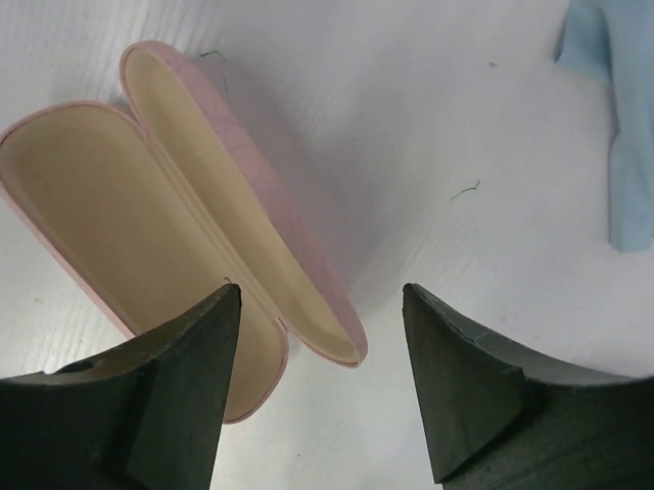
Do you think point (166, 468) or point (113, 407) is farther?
point (166, 468)

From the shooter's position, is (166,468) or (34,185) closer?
(166,468)

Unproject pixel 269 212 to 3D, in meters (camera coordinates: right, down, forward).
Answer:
(-0.021, -0.012, 0.144)

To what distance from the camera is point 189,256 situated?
191mm

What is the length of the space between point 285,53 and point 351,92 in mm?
33

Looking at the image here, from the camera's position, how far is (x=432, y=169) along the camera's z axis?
0.194m

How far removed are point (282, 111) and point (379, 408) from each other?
0.610 ft

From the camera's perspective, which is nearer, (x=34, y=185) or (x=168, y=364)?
(x=168, y=364)

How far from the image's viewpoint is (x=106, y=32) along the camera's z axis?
0.165m

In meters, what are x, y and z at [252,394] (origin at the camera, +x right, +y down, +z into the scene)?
(-0.037, 0.074, 0.197)

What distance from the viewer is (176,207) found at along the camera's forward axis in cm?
19.2

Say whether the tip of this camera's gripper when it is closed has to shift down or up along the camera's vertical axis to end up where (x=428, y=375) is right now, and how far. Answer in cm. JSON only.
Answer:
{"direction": "down", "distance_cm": 2.1}

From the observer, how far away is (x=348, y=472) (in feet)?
0.892

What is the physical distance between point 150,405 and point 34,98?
0.549 ft

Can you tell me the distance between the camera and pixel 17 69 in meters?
0.168

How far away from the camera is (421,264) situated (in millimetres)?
214

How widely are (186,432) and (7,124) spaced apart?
0.170 m

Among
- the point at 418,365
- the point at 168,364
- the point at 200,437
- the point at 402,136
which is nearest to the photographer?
the point at 168,364

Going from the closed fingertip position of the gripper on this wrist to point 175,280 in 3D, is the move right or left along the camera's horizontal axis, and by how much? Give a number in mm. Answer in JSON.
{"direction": "left", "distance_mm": 67}

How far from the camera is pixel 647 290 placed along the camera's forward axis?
0.745ft

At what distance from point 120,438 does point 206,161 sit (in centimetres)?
14.3

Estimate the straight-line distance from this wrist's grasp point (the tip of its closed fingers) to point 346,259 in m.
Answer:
0.063

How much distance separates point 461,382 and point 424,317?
33mm

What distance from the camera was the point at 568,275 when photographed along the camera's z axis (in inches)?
8.69

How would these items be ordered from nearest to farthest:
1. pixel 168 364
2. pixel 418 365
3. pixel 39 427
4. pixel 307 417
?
pixel 39 427
pixel 168 364
pixel 418 365
pixel 307 417

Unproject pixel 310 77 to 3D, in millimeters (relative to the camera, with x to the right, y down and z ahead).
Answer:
(-7, -75, 176)

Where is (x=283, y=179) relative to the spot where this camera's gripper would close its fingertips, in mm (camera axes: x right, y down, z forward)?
(-19, -49, 43)
